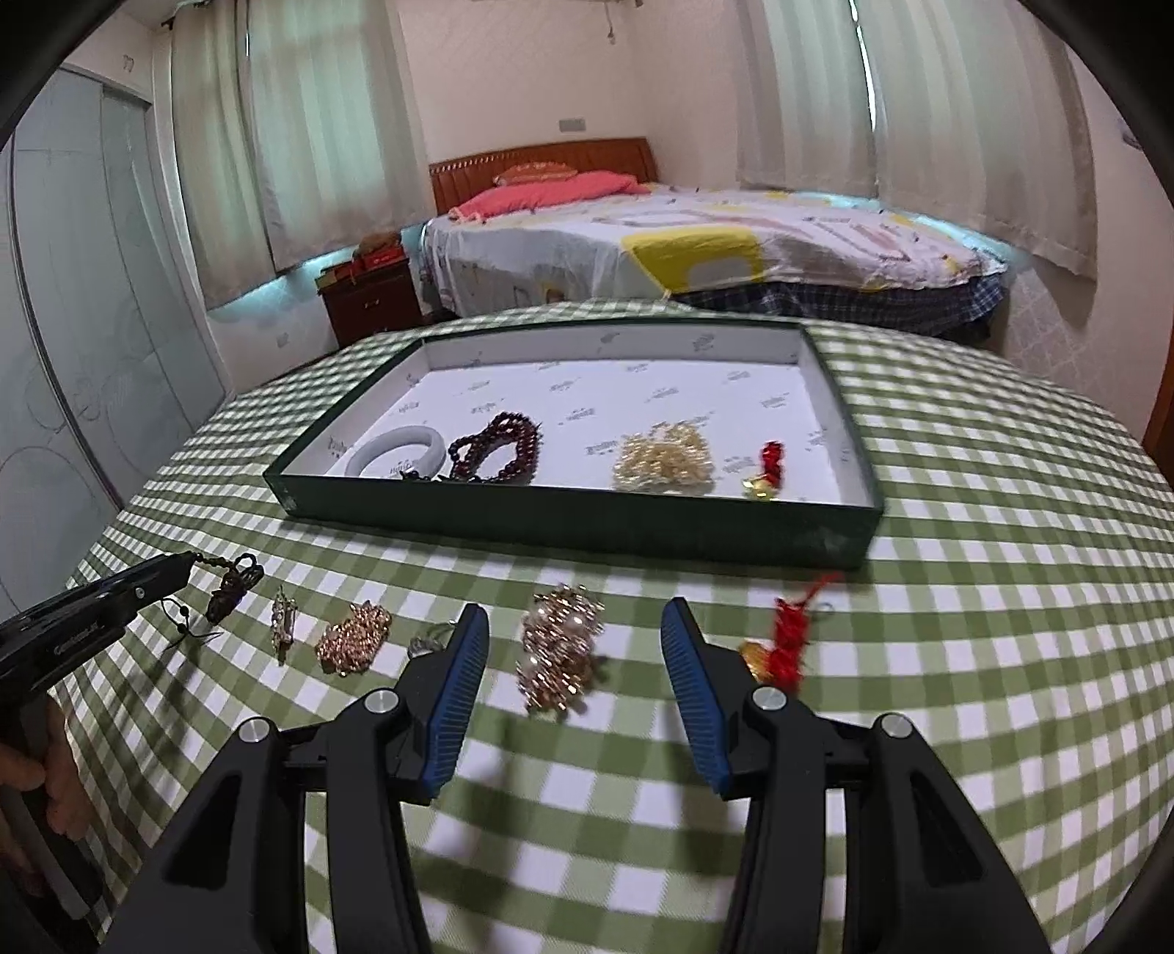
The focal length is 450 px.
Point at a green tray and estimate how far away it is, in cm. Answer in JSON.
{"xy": [571, 525], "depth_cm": 18.4}
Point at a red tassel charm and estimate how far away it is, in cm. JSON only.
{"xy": [789, 645], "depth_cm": 13.3}
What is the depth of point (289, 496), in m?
0.237
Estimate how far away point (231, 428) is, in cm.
42.9
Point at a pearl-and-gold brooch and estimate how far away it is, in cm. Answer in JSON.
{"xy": [555, 653], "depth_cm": 14.7}
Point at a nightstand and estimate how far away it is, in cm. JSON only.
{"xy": [370, 297], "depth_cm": 181.6}
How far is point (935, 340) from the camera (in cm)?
37.7
